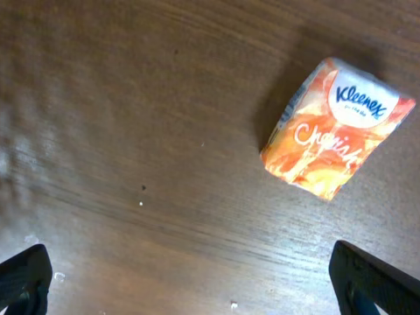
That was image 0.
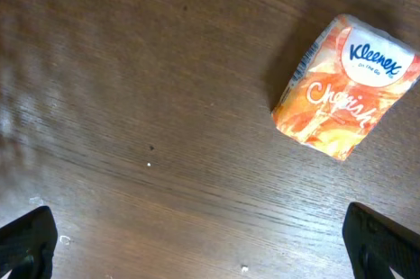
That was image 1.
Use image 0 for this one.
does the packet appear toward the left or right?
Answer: Right.
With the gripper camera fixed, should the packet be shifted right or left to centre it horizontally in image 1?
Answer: Left.
